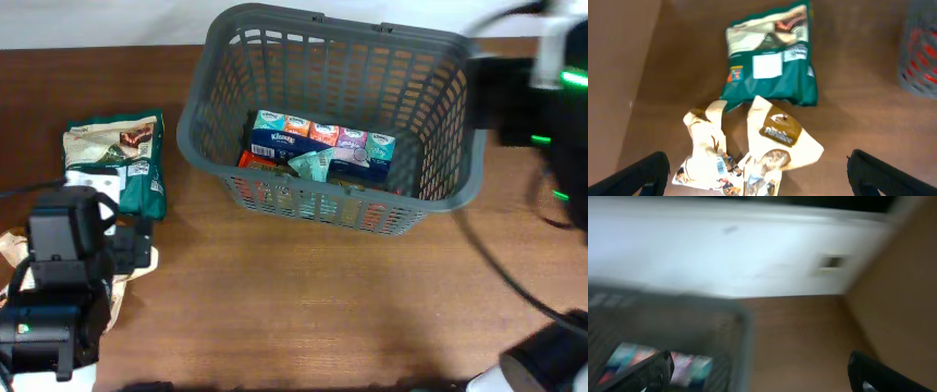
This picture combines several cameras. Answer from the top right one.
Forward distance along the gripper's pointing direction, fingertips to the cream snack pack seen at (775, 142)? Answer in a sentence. The gripper's remaining advance to be level with the cream snack pack seen at (775, 142) is 17 centimeters.
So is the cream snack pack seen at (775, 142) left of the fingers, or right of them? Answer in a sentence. The side of the gripper that the cream snack pack seen at (775, 142) is on is the right.
